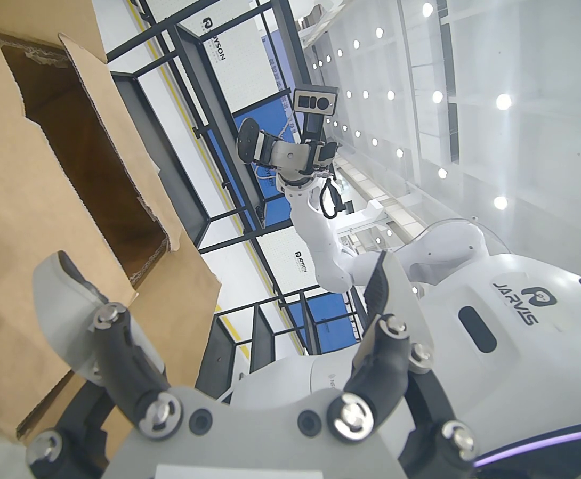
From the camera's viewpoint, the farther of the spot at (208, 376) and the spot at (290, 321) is the spot at (290, 321).
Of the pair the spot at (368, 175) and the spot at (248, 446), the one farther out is the spot at (368, 175).
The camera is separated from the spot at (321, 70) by 6.0 m.
